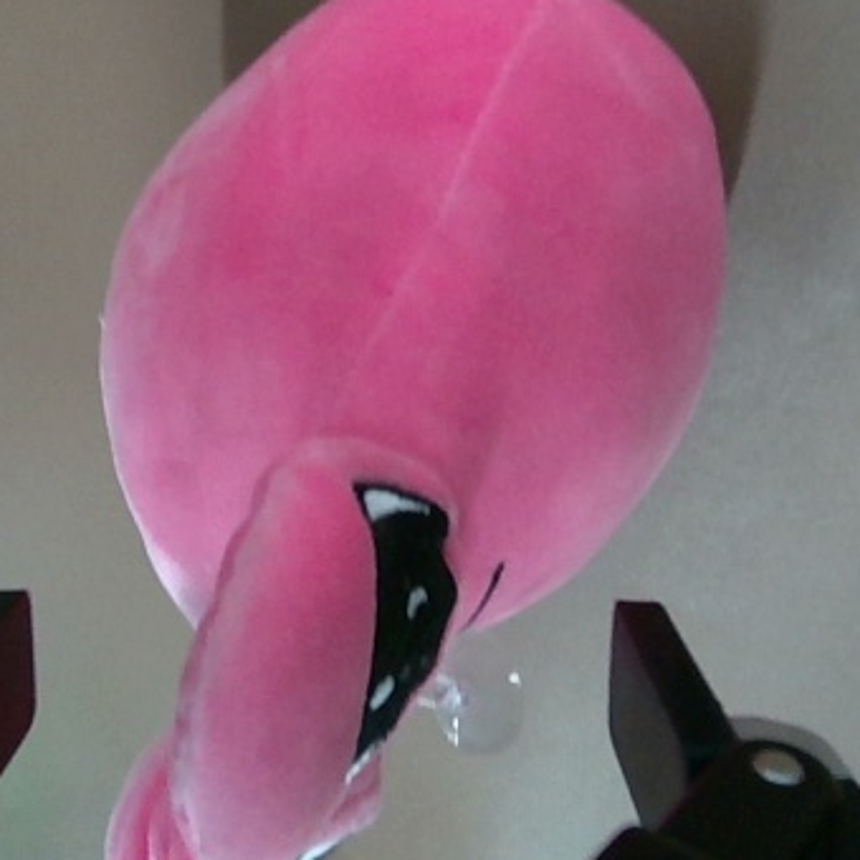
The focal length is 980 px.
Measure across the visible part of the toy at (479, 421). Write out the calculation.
Physical size ≈ 12.7 cm
Edges: (107, 421), (686, 421)
Size in pixels = 686 - 107 = 579 px
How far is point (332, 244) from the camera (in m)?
0.18
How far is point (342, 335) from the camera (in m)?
0.18
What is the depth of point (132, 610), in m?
0.48
